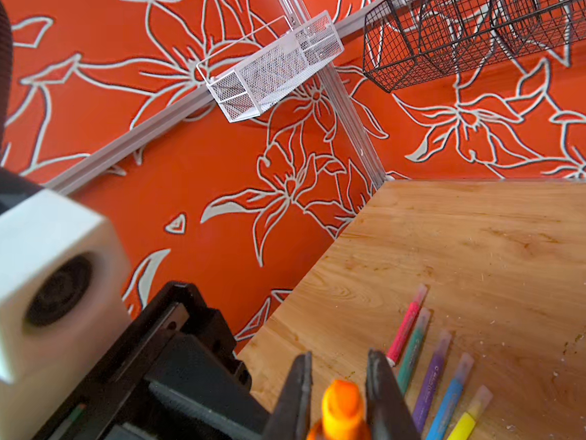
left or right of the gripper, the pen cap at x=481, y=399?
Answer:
right
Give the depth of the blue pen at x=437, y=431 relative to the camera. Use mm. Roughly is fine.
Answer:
approximately 386 mm
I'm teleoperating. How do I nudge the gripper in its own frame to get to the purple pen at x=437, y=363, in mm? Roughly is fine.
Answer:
133 mm right, 326 mm down, 235 mm forward
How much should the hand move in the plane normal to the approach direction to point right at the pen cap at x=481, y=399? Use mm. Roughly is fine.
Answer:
166 mm right, 305 mm down
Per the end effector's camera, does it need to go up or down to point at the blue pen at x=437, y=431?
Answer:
down
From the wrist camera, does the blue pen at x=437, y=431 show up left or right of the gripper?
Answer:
right
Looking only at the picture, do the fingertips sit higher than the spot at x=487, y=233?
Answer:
no
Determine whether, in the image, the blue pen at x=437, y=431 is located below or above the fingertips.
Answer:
below
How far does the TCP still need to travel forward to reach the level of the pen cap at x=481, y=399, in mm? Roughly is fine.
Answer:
approximately 178 mm
